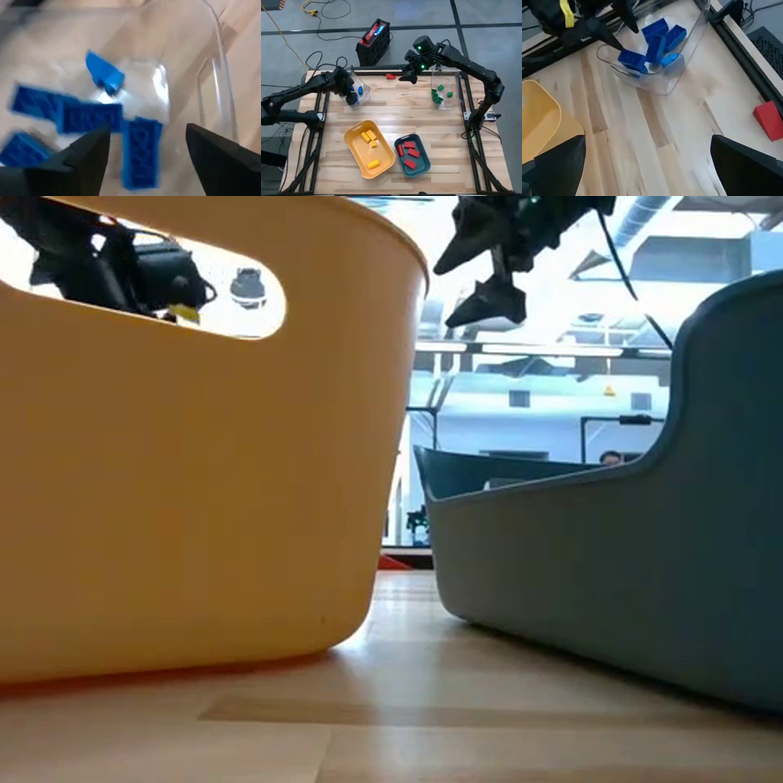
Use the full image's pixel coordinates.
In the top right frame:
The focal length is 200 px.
Length of the red block near 770,120? (Unit: centimeters)
=> 6.6cm
The red block near 770,120 — depth? (Unit: centimeters)
=> 33.6cm
